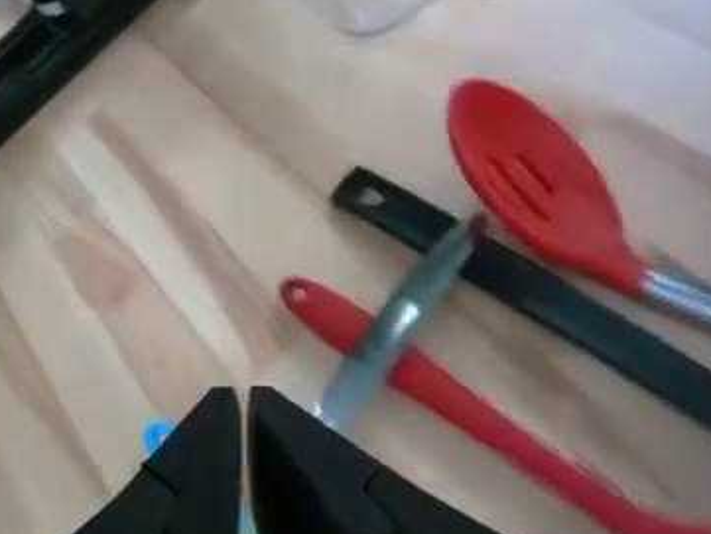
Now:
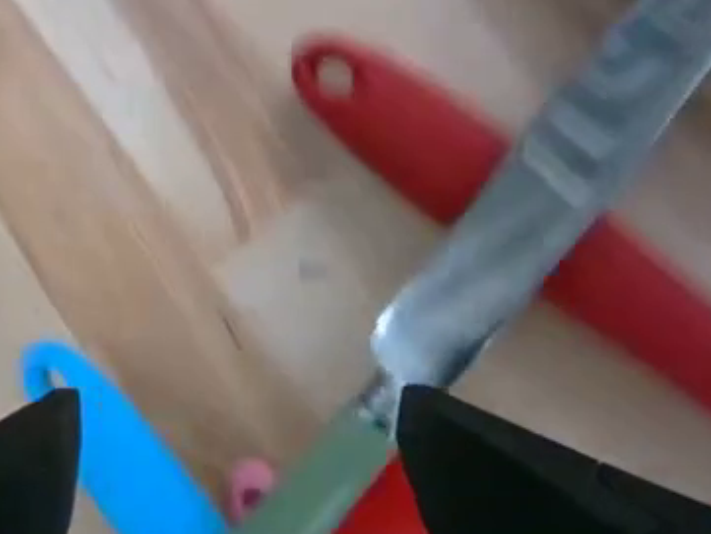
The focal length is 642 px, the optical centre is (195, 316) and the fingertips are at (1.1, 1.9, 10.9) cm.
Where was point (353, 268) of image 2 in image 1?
[313, 384]
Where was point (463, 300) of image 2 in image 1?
[351, 386]
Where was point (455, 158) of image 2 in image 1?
[353, 327]
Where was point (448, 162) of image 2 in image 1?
[349, 329]
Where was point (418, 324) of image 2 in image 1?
[339, 397]
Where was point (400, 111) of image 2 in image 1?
[328, 307]
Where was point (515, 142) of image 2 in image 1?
[377, 318]
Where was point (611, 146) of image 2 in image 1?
[412, 316]
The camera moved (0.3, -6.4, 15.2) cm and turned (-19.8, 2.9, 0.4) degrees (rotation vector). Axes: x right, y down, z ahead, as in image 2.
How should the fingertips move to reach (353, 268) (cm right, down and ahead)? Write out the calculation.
Same point in image 1: (313, 384)
Lens distortion: small
With the camera's turn undone = (313, 384) rotated by (19.8, -2.9, -0.4) degrees = (281, 158)
Parallax in y = 158 - 268 = -110 px
Pixels from centre = 158 - 316 = -158 px
Depth = (focal length * move down - pixels from centre * move ahead) / parallax = (642 * (-6.4) - (-158) * 15.2) / (-110) = (-4108.8 - (-2401.6)) / (-110) = -1707.2 / (-110) = 15.5 cm
Right of the camera = (x - centre x) * depth / focal length = (353 - 195) * 15.5 / 642 = 3.8 cm
Down from the camera = (y - centre y) * depth / focal length = (268 - 316) * 15.5 / 642 = -1.2 cm
Offset = (right, down, depth) - fingertips = (3.8, -1.2, 15.5) - (1.1, 1.9, 10.9) = (2.7, -3.1, 4.6) cm
Between the fingers? no
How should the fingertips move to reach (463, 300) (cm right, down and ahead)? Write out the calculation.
Same point in image 1: (351, 386)
Lens distortion: small
With the camera's turn undone = (351, 386) rotated by (19.8, -2.9, -0.4) degrees = (320, 160)
Parallax in x = 320 - 463 = -143 px
Pixels from centre = 320 - 195 = 125 px
Depth = (focal length * move right - pixels from centre * move ahead) / parallax = (642 * 0.3 - 125 * 15.2) / (-143) = (192.6 - 1900) / (-143) = -1707.4 / (-143) = 11.9 cm
Right of the camera = (x - centre x) * depth / focal length = (463 - 195) * 11.9 / 642 = 5.0 cm
Down from the camera = (y - centre y) * depth / focal length = (300 - 316) * 11.9 / 642 = -0.3 cm
Offset = (right, down, depth) - fingertips = (5.0, -0.3, 11.9) - (1.1, 1.9, 10.9) = (3.9, -2.2, 1.0) cm
Between the fingers? no
